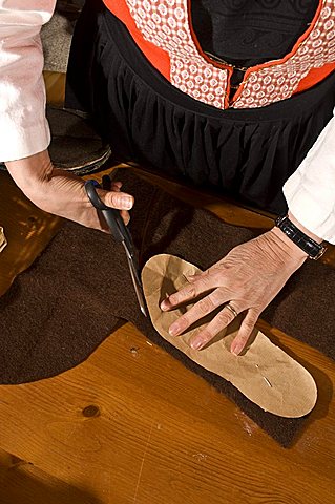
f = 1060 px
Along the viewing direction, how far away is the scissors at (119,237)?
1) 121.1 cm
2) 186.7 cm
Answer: 1
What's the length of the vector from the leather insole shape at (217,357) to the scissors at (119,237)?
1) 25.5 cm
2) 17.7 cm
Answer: 2
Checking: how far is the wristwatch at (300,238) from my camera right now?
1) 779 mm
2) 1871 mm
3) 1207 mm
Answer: 3
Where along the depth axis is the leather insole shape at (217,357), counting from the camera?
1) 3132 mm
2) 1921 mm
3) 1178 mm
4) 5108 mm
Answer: 3
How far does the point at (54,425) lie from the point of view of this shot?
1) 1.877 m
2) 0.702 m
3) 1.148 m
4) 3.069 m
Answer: 3
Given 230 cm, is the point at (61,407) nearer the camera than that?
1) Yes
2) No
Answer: 1
